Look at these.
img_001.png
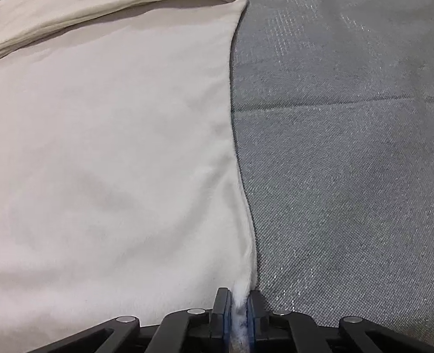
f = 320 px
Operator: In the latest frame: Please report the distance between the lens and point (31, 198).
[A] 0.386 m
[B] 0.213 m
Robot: B
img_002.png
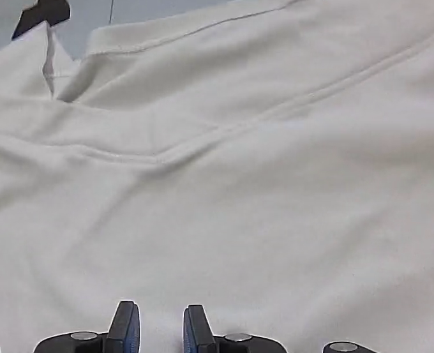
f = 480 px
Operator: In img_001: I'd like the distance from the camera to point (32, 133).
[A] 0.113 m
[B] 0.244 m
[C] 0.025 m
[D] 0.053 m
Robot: B
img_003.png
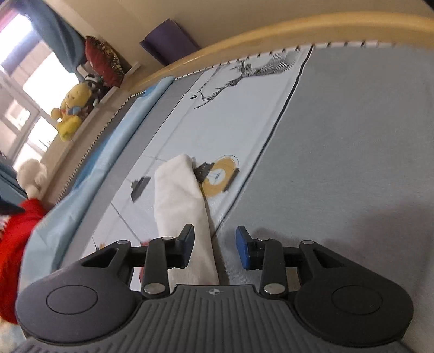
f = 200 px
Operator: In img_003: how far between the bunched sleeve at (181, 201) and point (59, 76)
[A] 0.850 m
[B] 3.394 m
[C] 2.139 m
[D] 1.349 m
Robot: C
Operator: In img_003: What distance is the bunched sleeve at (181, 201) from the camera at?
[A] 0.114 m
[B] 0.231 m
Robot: B
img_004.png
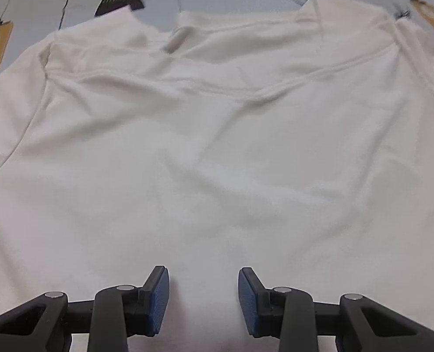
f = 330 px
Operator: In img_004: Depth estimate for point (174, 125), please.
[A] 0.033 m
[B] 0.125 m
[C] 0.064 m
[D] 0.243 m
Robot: D
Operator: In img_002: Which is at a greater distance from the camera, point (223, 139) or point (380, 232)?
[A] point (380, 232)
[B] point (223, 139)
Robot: B
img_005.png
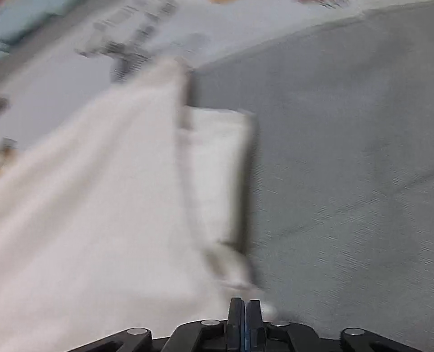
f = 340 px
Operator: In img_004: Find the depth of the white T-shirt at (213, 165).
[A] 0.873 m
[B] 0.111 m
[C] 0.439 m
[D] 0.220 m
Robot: D
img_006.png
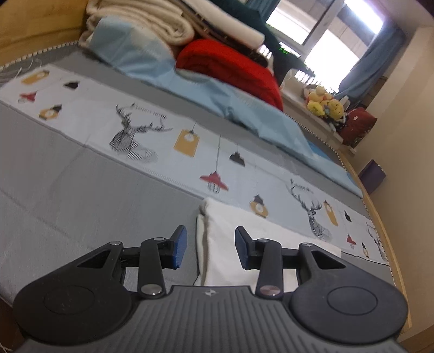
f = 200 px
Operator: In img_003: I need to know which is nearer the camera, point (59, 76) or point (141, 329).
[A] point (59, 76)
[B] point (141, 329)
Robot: B
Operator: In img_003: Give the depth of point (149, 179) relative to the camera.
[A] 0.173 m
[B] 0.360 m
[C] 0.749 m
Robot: B
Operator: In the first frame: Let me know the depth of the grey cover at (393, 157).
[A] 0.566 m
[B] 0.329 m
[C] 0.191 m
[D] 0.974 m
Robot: C
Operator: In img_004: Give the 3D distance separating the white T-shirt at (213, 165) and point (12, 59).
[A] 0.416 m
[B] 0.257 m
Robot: B
